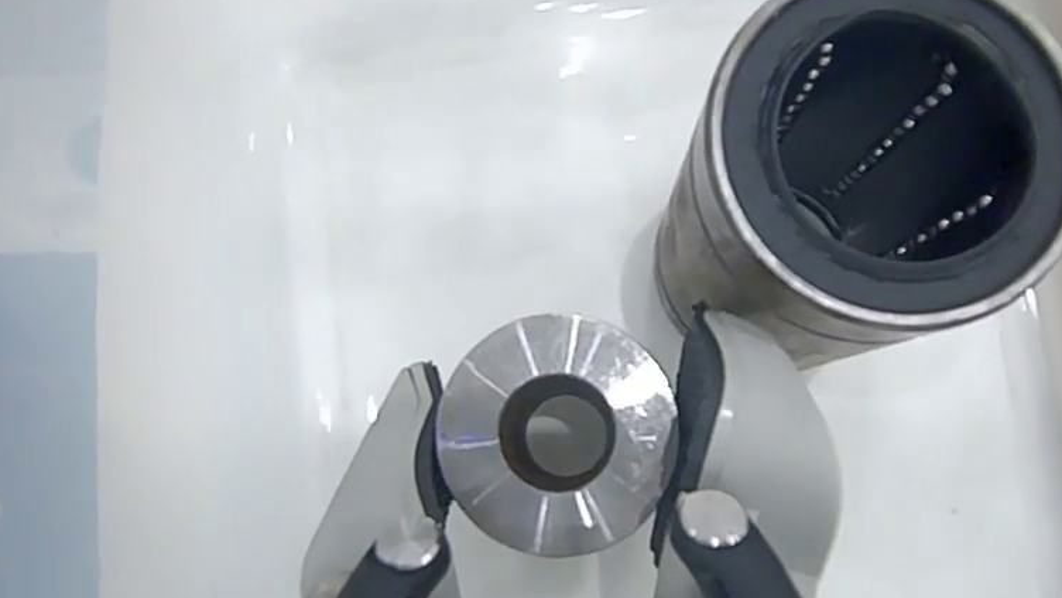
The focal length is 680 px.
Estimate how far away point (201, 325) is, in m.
0.16
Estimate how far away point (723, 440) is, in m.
0.10
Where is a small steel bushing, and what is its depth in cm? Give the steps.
Position in the image: (619, 389)
Opposite edges: (551, 557), (560, 315)
Size in pixels = √((560 − 551)² + (557 − 315)²) = 242 px
Actual size ≈ 3.8 cm
Distance = focal length × actual size / size in pixels = 680 × 3.8 / 242 = 10.7 cm
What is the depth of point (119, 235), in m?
0.16
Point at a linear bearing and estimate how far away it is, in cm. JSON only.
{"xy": [874, 161], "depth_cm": 12.0}
